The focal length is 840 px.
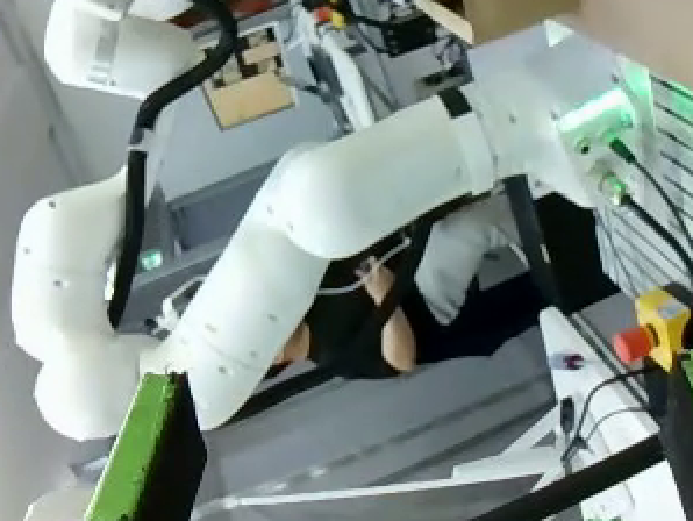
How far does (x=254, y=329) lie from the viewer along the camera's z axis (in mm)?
873

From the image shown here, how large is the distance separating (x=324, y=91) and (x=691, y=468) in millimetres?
3036

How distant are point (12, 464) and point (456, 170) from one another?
3044 mm

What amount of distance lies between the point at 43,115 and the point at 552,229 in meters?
4.430

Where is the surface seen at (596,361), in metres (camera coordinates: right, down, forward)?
(0.313, 0.132, 1.034)

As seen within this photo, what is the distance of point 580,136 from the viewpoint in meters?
0.848

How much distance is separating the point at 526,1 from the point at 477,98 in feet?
1.004

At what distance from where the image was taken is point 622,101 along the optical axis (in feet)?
2.737

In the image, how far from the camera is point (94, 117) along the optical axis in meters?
5.919

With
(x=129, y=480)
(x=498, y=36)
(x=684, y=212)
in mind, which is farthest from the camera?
(x=684, y=212)

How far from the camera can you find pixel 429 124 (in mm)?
856

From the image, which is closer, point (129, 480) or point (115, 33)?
point (129, 480)

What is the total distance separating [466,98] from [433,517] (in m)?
0.470

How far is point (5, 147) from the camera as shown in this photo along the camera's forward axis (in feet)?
15.670

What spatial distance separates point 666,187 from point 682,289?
0.136m

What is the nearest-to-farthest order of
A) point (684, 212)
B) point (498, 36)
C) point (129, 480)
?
point (129, 480) < point (498, 36) < point (684, 212)

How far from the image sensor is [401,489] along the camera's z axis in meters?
0.892

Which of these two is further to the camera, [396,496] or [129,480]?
[396,496]

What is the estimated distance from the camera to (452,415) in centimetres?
401.5

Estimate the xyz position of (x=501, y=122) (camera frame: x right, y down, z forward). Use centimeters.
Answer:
(15.8, -14.0, 84.8)

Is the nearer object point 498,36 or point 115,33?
point 498,36

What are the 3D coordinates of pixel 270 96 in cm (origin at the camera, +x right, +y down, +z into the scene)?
(-32.4, -69.3, 354.3)

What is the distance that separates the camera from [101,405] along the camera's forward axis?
0.896m
